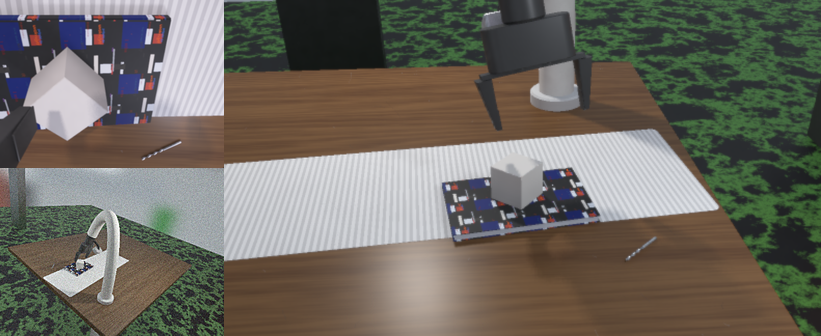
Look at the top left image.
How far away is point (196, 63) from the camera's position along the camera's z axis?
0.223 m

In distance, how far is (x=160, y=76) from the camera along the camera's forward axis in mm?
227

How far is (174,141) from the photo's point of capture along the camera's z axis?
0.294 meters

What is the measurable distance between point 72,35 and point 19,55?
48mm

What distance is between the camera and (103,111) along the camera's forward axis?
17.1 cm

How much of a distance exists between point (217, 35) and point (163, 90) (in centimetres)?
7.6

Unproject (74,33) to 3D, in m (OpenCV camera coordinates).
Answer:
(-0.031, -0.041, 0.179)

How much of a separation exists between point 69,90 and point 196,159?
0.833 ft

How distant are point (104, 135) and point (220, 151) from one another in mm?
176

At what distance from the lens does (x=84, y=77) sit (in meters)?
0.175

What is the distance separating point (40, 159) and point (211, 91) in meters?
0.223

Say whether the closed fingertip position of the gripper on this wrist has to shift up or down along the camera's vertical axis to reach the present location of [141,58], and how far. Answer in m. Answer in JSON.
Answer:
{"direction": "up", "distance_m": 0.041}

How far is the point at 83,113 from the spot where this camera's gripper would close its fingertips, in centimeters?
6.0

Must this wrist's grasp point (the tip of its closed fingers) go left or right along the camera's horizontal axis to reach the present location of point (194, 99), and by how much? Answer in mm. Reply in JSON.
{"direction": "right", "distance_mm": 83}

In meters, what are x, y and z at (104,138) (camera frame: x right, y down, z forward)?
(-0.009, 0.067, 0.274)

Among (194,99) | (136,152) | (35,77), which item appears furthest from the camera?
(136,152)

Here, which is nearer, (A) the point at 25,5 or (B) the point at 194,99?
(A) the point at 25,5

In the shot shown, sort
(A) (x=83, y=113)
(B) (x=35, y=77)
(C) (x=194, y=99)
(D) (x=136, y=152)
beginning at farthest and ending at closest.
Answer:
1. (D) (x=136, y=152)
2. (C) (x=194, y=99)
3. (B) (x=35, y=77)
4. (A) (x=83, y=113)

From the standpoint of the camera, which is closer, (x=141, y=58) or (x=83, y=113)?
(x=83, y=113)

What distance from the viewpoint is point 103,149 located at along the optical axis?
28.7 cm

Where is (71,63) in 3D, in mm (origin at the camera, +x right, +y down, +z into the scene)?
(-31, -16, 172)

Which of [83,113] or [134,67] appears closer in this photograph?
[83,113]

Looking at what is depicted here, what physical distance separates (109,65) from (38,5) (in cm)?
7.7

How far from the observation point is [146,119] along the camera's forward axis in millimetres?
249

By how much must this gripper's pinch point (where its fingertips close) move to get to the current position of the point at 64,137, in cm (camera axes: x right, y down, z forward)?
(-5.0, 2.6, 6.3)

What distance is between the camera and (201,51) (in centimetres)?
21.6

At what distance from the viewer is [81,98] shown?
160 millimetres
